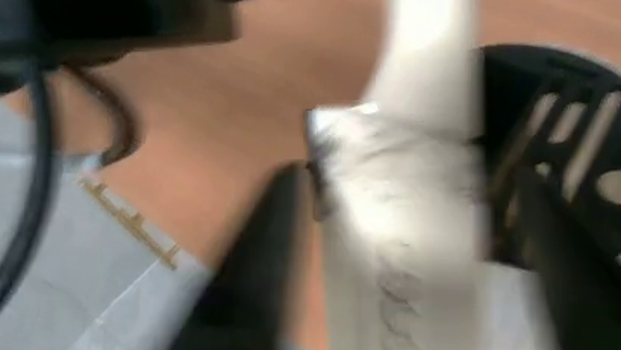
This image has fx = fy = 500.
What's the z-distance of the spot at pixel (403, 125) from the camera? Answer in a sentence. The distance from the camera to the spot at pixel (403, 125) comes out to 13.8 centimeters.
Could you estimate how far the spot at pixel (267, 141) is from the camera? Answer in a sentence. Along the camera's viewing axis, the spot at pixel (267, 141) is 56.1 centimeters out.
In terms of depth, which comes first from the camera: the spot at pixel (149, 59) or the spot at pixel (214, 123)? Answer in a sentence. Of the spot at pixel (149, 59) and the spot at pixel (214, 123), the shallower in depth is the spot at pixel (214, 123).
